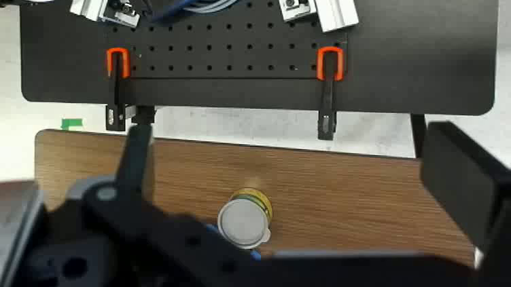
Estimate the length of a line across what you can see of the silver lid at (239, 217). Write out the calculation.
Actual size: about 6.2 cm
Edge pixels: (231, 201), (254, 246)
Apparent size = sqrt((254 - 231)^2 + (246 - 201)^2) = 51 px
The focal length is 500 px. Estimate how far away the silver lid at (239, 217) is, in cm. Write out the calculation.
Depth = focal length * actual size / apparent size = 500 * 6.2 / 51 = 60.8 cm
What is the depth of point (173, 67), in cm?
66.2
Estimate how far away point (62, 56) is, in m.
0.704
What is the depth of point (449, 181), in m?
0.141
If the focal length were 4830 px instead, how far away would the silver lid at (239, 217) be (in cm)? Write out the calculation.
Depth = focal length * actual size / apparent size = 4830 * 6.2 / 51 = 587.2 cm
